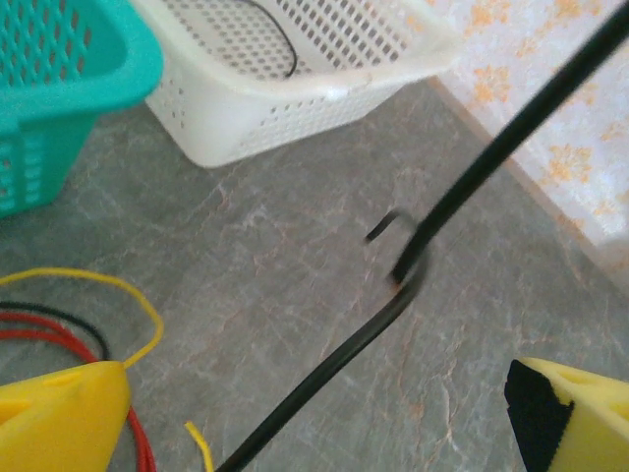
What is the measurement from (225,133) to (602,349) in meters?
0.403

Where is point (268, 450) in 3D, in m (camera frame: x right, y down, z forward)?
(-0.021, 0.108, 0.194)

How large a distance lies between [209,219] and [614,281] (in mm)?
478

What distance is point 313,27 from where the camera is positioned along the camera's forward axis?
1.259 feet

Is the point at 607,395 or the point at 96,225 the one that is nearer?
the point at 607,395

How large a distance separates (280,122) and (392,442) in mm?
202

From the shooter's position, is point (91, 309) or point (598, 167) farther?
point (598, 167)

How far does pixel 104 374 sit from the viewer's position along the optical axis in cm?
8.6

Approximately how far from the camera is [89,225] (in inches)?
8.34

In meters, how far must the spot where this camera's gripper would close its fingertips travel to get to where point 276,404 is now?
0.128

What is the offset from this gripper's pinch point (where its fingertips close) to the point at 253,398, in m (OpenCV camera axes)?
(-0.031, 0.051, 0.110)

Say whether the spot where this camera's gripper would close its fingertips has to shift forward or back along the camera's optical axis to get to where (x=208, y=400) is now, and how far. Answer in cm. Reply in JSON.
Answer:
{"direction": "forward", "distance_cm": 10.0}

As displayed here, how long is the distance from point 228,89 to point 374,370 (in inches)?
7.28

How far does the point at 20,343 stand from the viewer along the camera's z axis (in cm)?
17.1

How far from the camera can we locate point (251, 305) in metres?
0.231

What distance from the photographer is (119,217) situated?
0.728ft

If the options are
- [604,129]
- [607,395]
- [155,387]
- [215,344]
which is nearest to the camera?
[607,395]

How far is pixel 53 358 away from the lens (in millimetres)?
174

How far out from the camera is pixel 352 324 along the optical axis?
0.256m

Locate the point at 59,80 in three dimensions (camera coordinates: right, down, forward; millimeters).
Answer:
(-121, -75, 184)

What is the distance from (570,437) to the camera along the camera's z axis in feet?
0.234

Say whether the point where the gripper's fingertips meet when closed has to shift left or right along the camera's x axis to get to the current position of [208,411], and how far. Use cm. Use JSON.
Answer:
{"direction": "left", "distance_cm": 5.1}

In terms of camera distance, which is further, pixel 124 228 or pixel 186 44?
pixel 124 228

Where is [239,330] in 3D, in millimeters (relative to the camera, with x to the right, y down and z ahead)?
(-40, 53, 220)

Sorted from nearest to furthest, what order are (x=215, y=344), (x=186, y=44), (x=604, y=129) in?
(x=186, y=44)
(x=215, y=344)
(x=604, y=129)

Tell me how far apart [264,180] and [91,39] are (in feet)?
0.477
